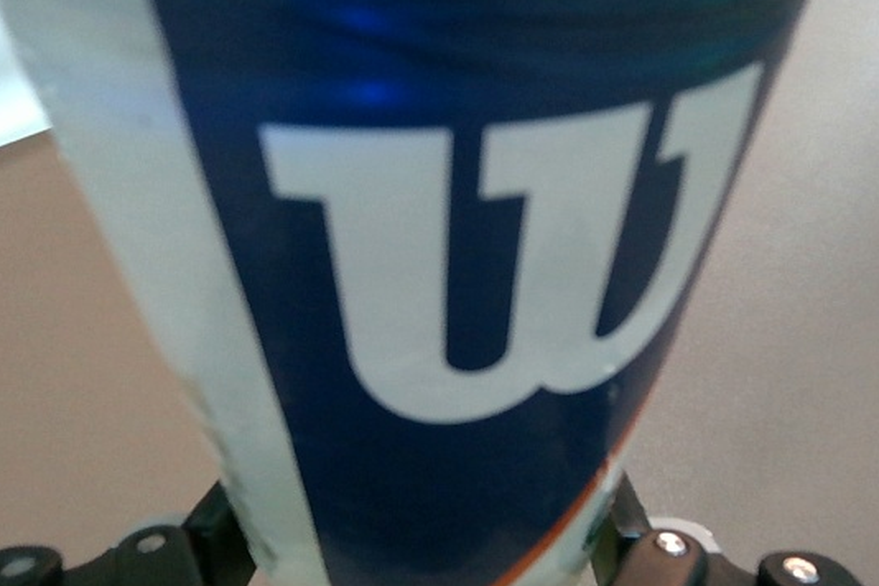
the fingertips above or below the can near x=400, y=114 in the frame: below
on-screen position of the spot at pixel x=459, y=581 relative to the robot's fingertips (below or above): below
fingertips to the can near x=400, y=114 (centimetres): 13.2
